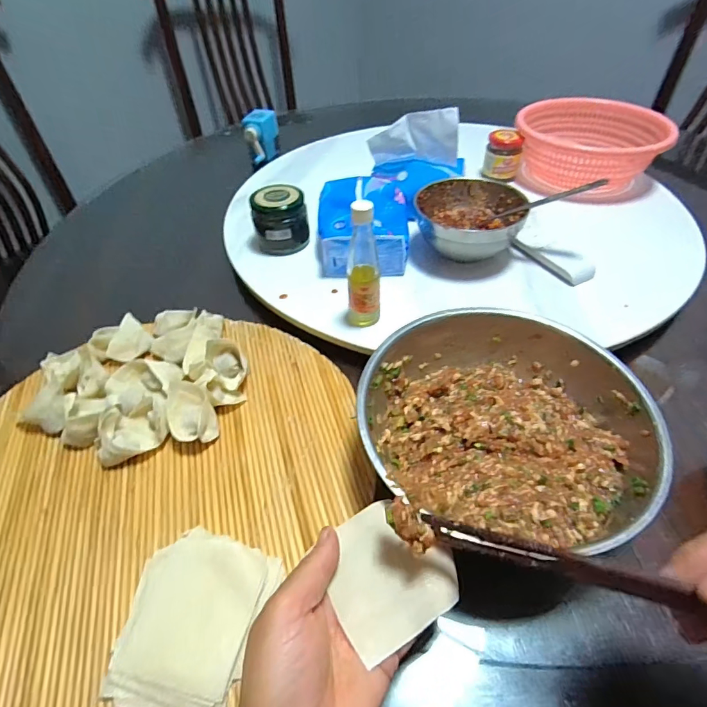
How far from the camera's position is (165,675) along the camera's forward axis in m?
0.27

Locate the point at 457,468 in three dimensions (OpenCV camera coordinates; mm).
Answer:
(87, 97, 364)

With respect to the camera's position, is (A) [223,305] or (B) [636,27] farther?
(B) [636,27]

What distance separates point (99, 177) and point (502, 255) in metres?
1.36

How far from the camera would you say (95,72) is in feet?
4.18

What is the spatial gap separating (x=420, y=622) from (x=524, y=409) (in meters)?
0.20

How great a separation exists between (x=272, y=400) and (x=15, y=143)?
1.32m

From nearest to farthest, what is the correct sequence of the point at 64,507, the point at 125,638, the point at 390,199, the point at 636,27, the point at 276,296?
1. the point at 125,638
2. the point at 64,507
3. the point at 276,296
4. the point at 390,199
5. the point at 636,27

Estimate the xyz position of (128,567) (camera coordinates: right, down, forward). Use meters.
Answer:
(-0.171, 0.163, 0.329)

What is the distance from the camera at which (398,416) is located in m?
0.39

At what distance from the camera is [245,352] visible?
1.561ft

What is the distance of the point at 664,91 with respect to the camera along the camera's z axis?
119.8 centimetres

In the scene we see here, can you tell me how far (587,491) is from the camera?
0.33 m

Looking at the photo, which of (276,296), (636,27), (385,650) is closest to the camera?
(385,650)

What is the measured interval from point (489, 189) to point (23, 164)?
4.402 feet

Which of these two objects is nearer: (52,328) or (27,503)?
(27,503)

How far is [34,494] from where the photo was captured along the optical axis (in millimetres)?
368

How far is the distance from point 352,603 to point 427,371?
0.743 feet

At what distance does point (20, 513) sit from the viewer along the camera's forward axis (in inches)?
14.06

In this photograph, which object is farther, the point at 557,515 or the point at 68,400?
the point at 68,400

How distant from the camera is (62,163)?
4.217 ft

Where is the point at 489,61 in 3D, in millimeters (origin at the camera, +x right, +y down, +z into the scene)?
(487, -1045, 1542)

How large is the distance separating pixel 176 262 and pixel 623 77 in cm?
140.2
